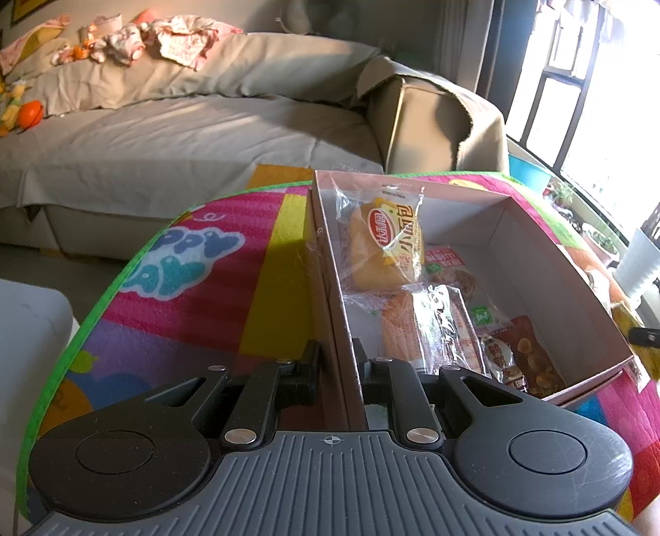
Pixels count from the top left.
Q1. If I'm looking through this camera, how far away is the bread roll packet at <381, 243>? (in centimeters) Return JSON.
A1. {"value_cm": 19.4}

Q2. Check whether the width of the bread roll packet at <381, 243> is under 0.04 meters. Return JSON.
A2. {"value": false}

